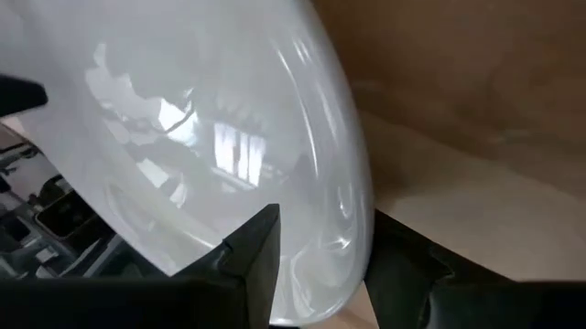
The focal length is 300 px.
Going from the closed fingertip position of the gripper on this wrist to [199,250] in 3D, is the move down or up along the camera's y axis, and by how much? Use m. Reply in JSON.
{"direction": "down", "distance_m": 0.034}

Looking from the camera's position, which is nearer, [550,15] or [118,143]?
[550,15]

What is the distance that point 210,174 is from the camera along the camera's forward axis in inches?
5.87

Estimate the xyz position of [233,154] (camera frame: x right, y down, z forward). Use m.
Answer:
(-0.026, -0.004, 0.134)

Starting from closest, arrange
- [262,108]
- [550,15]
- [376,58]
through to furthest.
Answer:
1. [550,15]
2. [376,58]
3. [262,108]

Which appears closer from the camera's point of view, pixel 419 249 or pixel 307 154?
pixel 419 249

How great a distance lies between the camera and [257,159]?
0.414 feet

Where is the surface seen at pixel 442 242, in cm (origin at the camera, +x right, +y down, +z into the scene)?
(5.3, 2.8, 10.5)

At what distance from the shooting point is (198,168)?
0.152m

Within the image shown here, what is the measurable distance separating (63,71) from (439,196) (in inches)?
7.91

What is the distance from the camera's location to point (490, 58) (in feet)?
0.227

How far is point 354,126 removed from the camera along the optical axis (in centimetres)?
8.2

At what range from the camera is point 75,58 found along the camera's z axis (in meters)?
0.159

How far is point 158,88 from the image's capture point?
0.463 ft

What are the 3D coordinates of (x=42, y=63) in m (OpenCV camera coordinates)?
(-0.139, -0.056, 0.165)

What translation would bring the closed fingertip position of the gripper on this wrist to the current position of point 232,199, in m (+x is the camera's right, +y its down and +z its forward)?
(-0.040, 0.000, 0.039)

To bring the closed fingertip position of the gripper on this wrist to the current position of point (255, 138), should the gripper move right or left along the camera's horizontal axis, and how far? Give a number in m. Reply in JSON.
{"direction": "left", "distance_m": 0.025}

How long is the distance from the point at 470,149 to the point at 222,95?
90mm

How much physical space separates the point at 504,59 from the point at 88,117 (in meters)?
0.204

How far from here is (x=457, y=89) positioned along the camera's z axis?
77 millimetres

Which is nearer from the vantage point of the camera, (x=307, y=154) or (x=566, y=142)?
(x=566, y=142)

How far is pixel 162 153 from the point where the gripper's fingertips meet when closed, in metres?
0.100

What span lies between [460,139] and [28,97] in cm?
18.5

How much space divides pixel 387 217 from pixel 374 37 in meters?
0.051

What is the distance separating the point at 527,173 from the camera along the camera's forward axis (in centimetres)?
8.0

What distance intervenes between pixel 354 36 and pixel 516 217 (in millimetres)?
72

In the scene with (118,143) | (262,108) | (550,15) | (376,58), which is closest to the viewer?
(550,15)
